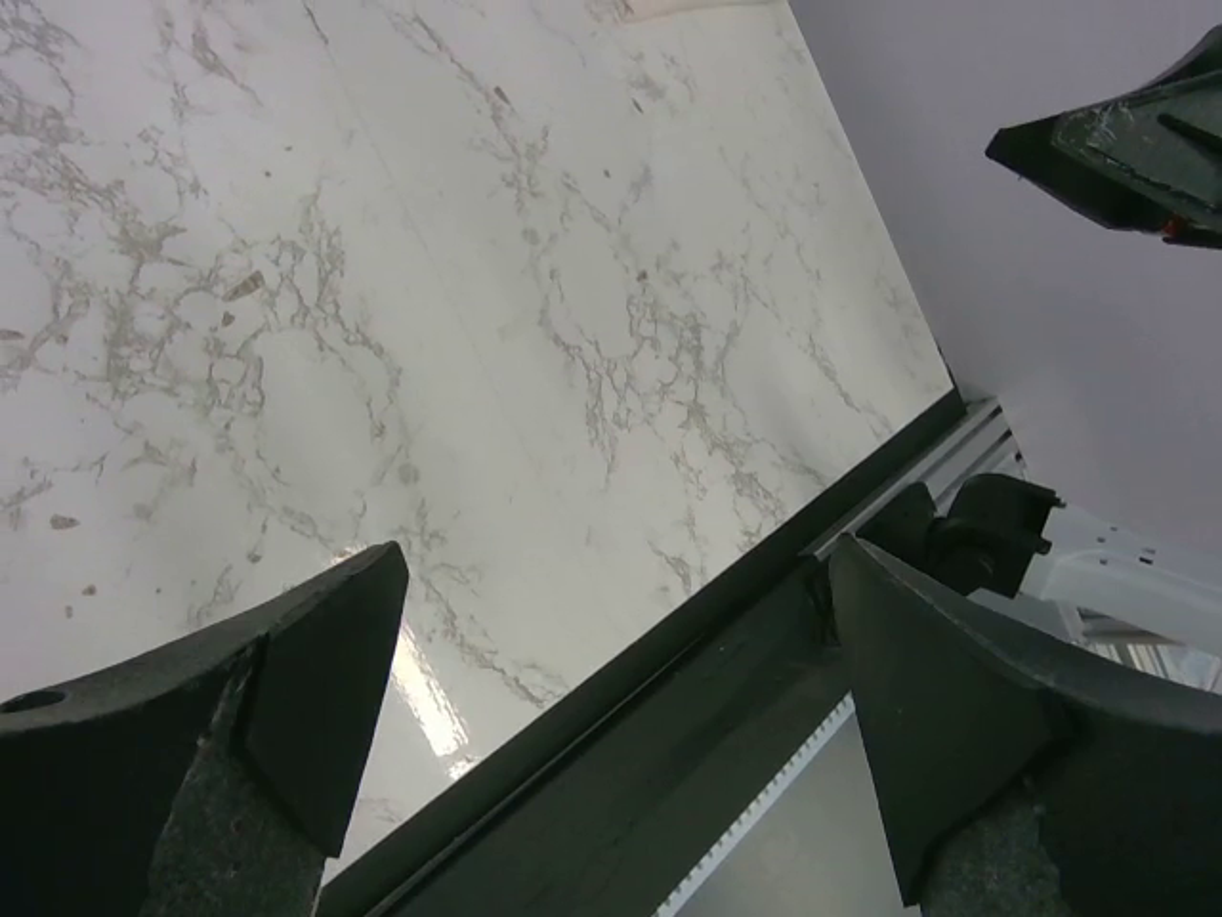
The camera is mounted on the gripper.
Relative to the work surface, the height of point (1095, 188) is 288 mm.
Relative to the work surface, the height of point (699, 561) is 0 mm.
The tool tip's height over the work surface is 301 mm.
